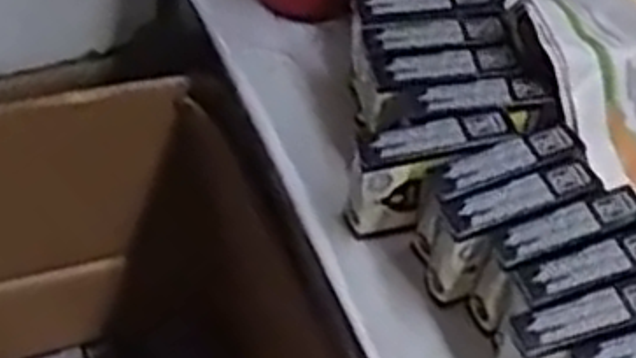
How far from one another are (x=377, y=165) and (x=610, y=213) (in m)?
0.103

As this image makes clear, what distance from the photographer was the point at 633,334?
0.454 m

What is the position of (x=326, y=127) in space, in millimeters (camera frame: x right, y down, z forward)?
(5, -27, 600)

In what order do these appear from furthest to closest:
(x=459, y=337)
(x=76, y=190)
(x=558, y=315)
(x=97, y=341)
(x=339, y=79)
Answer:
(x=97, y=341) > (x=76, y=190) > (x=339, y=79) > (x=459, y=337) > (x=558, y=315)

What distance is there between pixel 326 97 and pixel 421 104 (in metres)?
0.094

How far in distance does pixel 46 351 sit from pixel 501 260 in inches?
16.08

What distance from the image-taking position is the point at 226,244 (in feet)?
2.336

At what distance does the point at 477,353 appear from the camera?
50.7 centimetres

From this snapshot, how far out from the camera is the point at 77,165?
680mm

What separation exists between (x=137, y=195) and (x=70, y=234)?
46 millimetres

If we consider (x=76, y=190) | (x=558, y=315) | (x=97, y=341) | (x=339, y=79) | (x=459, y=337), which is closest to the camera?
(x=558, y=315)

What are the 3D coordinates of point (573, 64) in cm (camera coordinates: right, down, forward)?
(11.7, -5.3, 52.9)

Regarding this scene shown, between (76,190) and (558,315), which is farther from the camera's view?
(76,190)

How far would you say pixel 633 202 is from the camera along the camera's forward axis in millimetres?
500

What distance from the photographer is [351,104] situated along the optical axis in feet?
1.984

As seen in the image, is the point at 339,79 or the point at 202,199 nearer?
the point at 339,79

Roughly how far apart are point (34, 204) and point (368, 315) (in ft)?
0.805

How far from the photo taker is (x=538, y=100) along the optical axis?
1.777 feet

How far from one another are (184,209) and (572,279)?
1.055 feet

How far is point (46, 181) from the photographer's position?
0.679 m

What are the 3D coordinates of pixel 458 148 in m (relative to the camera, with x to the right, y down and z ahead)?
(0.062, -0.014, 0.517)

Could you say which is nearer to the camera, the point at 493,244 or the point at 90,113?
the point at 493,244

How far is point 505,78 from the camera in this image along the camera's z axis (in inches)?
21.51
